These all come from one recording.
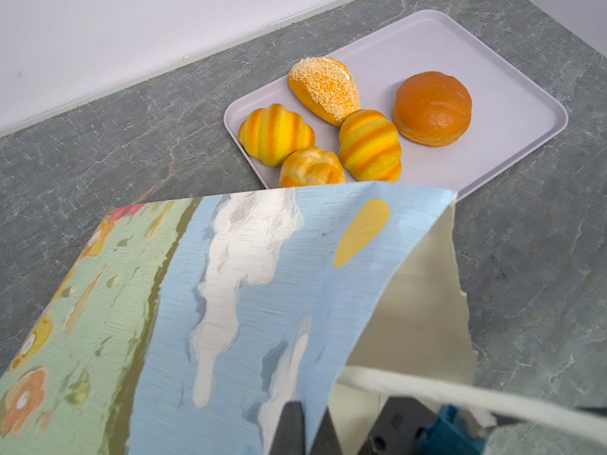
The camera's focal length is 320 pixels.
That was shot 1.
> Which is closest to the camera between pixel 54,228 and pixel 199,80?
pixel 54,228
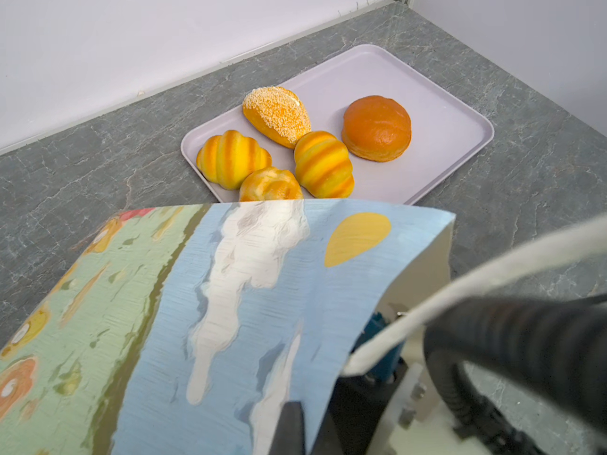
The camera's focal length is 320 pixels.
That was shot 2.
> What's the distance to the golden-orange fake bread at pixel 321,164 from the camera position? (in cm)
37.4
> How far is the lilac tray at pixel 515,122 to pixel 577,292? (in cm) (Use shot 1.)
21.2
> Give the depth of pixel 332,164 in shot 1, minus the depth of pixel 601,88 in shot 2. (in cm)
-13.7
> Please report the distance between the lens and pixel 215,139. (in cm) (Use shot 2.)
39.2
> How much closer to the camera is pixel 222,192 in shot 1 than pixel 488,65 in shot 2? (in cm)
18.4
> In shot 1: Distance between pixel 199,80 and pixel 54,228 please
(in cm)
26.6
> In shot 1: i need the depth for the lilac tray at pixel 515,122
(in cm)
42.4
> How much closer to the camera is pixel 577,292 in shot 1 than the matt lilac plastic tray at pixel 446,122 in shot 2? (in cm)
15.5
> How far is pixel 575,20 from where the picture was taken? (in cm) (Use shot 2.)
48.4
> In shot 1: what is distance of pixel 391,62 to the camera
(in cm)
47.6
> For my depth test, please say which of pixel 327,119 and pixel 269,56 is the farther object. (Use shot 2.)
pixel 269,56
